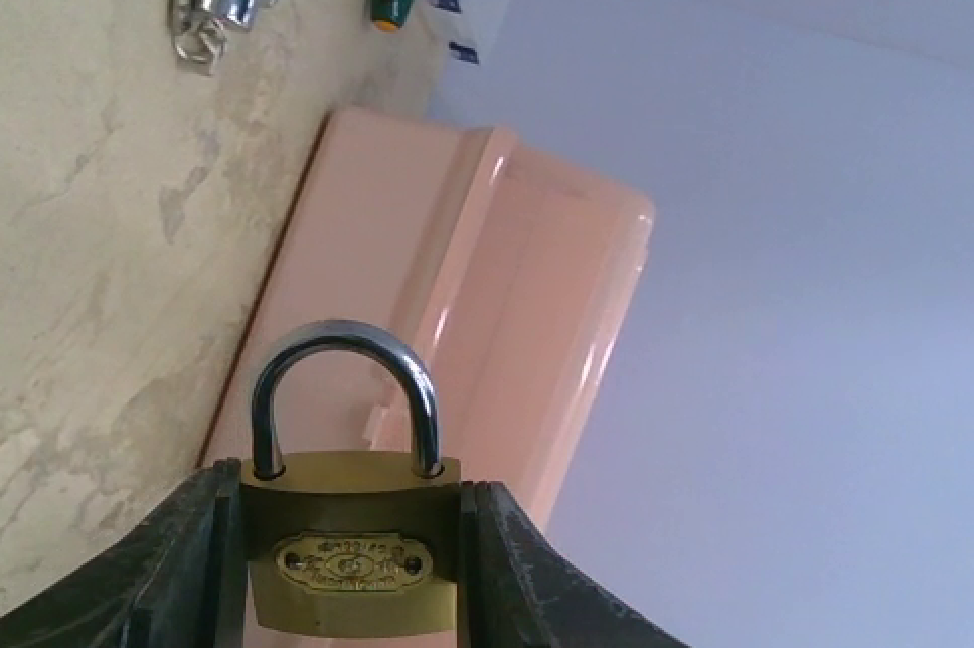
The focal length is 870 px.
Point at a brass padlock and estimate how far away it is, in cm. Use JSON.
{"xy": [351, 514], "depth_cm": 13.5}
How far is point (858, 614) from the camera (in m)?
0.71
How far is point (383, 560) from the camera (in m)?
0.14
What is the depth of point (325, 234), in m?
0.53
